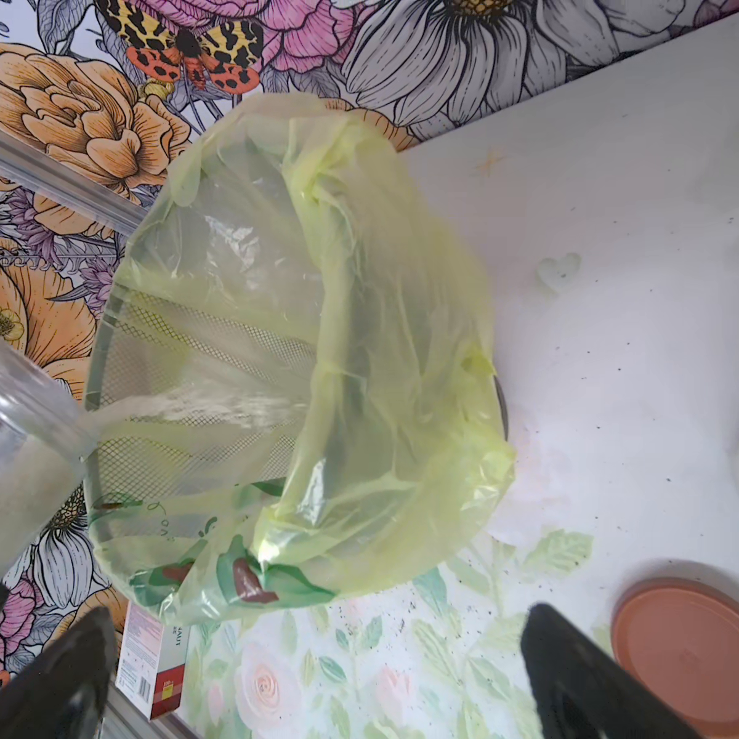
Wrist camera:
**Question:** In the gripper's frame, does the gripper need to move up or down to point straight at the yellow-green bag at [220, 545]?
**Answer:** down

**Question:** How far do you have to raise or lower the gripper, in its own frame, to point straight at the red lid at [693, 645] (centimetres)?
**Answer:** 16.5 down

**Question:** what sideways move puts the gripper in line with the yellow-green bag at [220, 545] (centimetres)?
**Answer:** 4.1 to the left

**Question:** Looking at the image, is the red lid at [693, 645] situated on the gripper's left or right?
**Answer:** right

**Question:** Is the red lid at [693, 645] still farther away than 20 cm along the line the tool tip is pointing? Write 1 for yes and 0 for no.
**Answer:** 0

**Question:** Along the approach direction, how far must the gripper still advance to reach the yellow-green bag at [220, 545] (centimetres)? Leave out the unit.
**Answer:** 6.1

